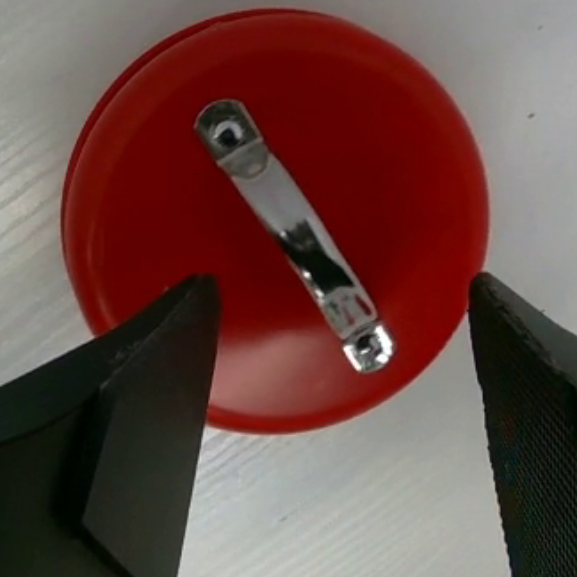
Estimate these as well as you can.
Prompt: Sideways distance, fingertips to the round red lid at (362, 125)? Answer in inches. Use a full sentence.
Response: The lateral offset of the round red lid at (362, 125) from the gripper fingertips is 0.2 inches to the right.

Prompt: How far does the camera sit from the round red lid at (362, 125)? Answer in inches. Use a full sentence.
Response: The range from the camera to the round red lid at (362, 125) is 6.2 inches.

